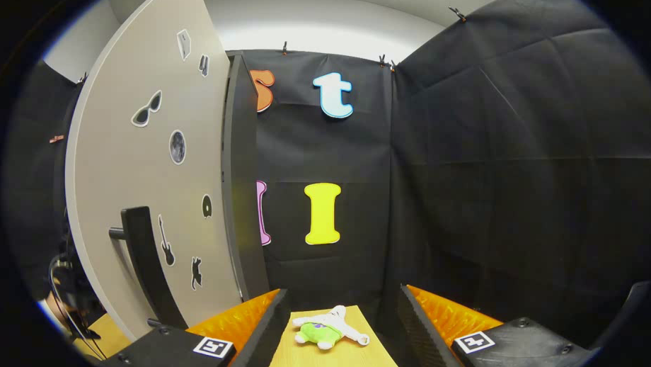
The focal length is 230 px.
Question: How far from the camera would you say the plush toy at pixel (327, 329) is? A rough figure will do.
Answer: 0.57 metres.

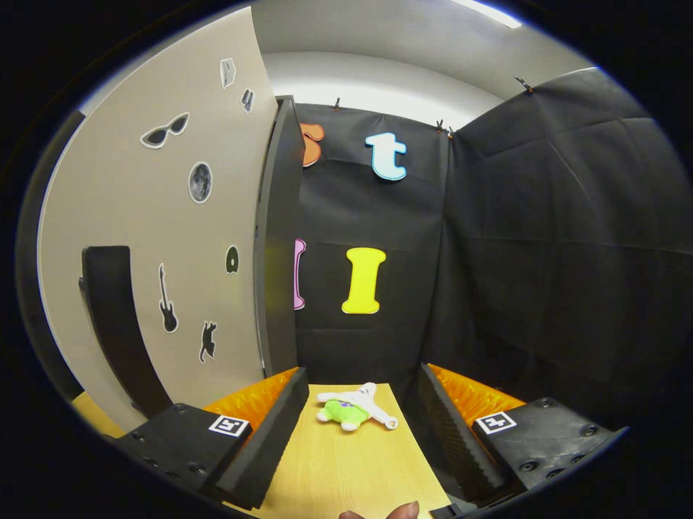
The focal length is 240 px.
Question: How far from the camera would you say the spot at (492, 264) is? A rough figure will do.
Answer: 0.69 metres.

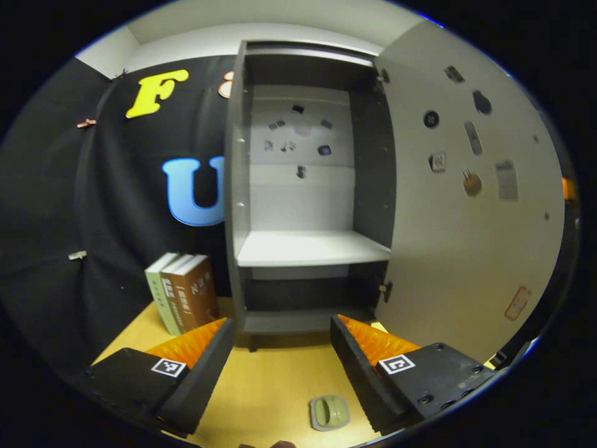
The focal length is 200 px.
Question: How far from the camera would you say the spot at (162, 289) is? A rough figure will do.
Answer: 0.41 metres.

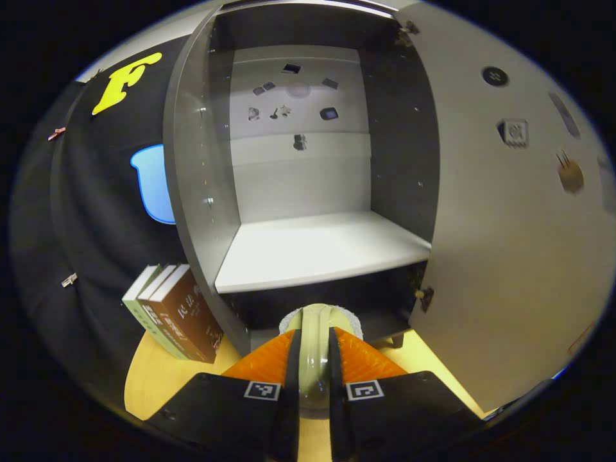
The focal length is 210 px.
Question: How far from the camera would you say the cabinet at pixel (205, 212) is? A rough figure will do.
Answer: 0.27 metres.

